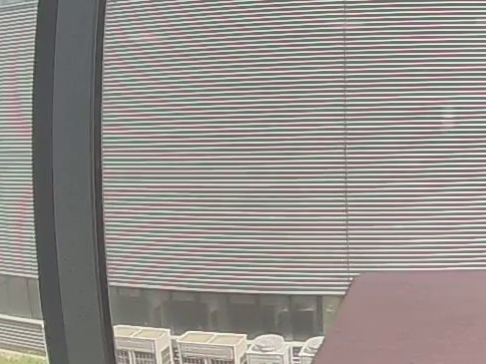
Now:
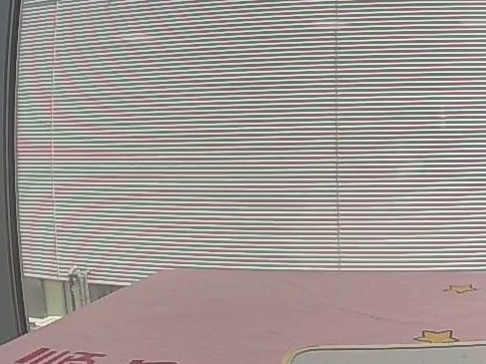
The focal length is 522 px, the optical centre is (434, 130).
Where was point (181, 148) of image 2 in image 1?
[297, 146]
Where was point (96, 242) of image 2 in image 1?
[198, 246]
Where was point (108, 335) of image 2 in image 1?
[410, 346]
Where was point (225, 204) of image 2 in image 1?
[346, 203]
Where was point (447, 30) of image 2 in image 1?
out of view
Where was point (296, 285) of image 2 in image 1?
out of view
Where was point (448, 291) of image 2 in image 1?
out of view
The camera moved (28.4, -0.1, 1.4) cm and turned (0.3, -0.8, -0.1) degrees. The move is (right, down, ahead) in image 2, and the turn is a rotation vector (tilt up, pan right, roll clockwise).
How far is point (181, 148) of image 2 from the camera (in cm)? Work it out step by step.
In image 1: (297, 146)
Lens distortion: too large to triangulate
Estimated depth ≈ 108.9 cm
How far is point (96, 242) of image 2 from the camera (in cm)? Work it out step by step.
In image 1: (198, 246)
Lens distortion: too large to triangulate
Estimated depth ≈ 108.7 cm
